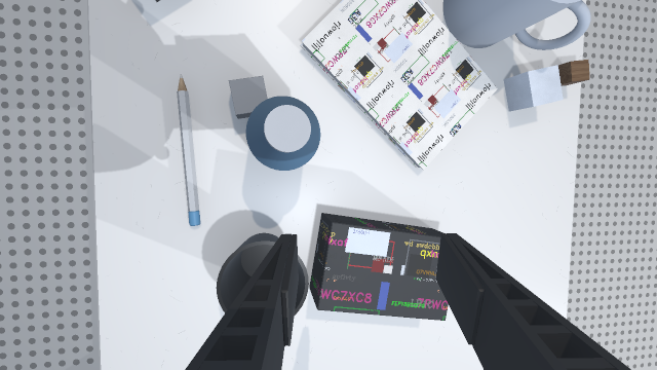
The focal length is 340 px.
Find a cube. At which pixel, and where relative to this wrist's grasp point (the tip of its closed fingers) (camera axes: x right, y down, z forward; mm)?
(247, 95), offset (-88, -107, 198)

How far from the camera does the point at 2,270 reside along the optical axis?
0.902 meters

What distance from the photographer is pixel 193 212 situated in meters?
0.333

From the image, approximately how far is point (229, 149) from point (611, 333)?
5.287ft

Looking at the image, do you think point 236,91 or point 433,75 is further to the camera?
point 433,75

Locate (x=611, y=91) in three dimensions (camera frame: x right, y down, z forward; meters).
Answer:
(1.002, -0.329, 1.216)

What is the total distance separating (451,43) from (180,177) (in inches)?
12.36

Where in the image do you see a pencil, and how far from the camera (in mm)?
(188, 153), 329 mm

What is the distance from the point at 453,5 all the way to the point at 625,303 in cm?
150.2

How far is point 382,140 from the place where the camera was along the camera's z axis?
37.5 cm

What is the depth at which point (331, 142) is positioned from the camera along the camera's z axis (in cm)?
36.4

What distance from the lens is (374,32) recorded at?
0.351 m

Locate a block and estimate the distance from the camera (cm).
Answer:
(574, 72), 37.9 cm

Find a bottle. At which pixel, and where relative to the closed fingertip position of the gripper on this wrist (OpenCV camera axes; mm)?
(282,133), offset (-43, -58, 103)

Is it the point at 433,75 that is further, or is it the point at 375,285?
the point at 433,75

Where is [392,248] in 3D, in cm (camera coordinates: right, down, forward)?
(6.0, 6.0, 32.3)

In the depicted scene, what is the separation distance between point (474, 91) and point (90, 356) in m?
1.161

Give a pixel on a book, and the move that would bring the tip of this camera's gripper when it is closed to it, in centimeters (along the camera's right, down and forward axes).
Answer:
(400,71), offset (6.2, -14.3, 24.2)

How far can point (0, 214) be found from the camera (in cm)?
89.2

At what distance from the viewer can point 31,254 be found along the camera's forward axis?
91.2cm

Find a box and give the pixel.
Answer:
(377, 268)

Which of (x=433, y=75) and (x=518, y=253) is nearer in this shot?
(x=433, y=75)

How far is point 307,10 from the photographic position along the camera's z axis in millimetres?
350
